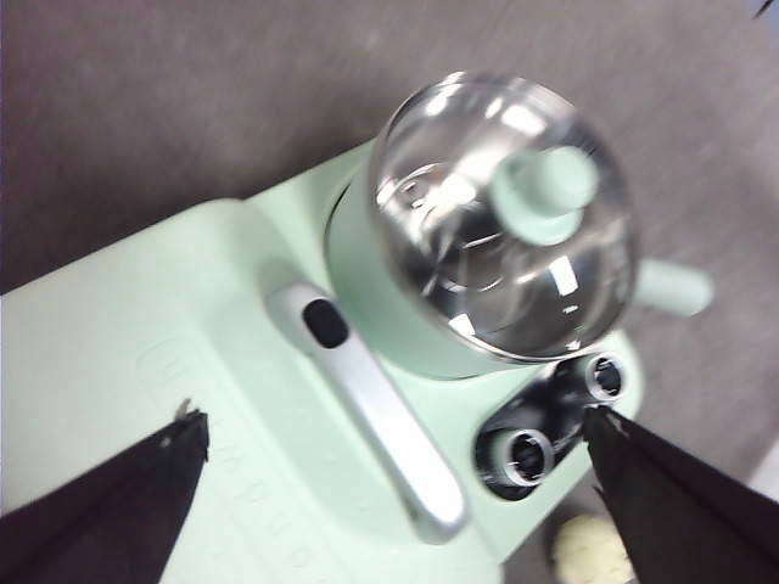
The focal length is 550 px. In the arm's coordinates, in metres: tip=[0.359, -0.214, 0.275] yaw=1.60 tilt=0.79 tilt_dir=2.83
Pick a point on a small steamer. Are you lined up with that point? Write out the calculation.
Small steamer: at (500, 231)
Where the gripper would land if lowered straight down: (295, 472)
Offset right in the picture ≈ 0.084 m
Offset up in the picture ≈ 0.110 m
Picture right, in the arm's axes = (cos(yaw), sin(yaw)) = (cos(1.60), sin(1.60)) = (-0.029, 1.000)
Picture up, in the arm's axes = (-sin(yaw), cos(yaw)) = (-1.000, -0.029)
Move = offset right × picture right + offset up × picture up = 0.084 × (-0.029, 1.000) + 0.110 × (-1.000, -0.029) = (-0.112, 0.081) m
New position = tip + move = (0.359, -0.214) + (-0.112, 0.081) = (0.247, -0.133) m
Length of the move = √((-0.112)² + 0.081²) = 0.138 m
Lined up (within 0.02 m)? 0.138 ≥ 0.02, so no
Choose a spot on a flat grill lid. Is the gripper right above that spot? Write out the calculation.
Flat grill lid: at (110, 365)
Where the gripper would land if lowered straight down: (295, 472)
Offset right in the picture ≈ -0.086 m
Offset up in the picture ≈ 0.045 m
Picture right, in the arm's axes = (cos(yaw), sin(yaw)) = (cos(1.60), sin(1.60)) = (-0.029, 1.000)
Picture up, in the arm's axes = (-sin(yaw), cos(yaw)) = (-1.000, -0.029)
Move = offset right × picture right + offset up × picture up = -0.086 × (-0.029, 1.000) + 0.045 × (-1.000, -0.029) = (-0.043, -0.087) m
New position = tip + move = (0.359, -0.214) + (-0.043, -0.087) = (0.316, -0.301) m
Length of the move = √((-0.043)² + (-0.087)²) = 0.097 m
Lined up (within 0.02 m)? 0.097 ≥ 0.02, so no
